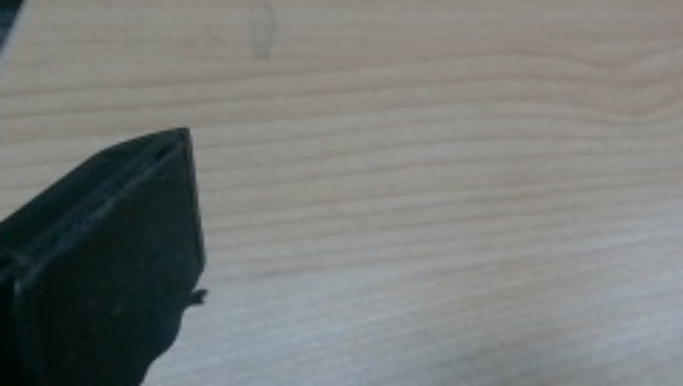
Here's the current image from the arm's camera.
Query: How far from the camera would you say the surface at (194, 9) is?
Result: 9 inches
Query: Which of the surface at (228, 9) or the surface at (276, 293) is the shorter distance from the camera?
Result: the surface at (276, 293)
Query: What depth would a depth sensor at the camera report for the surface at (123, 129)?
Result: 7 inches
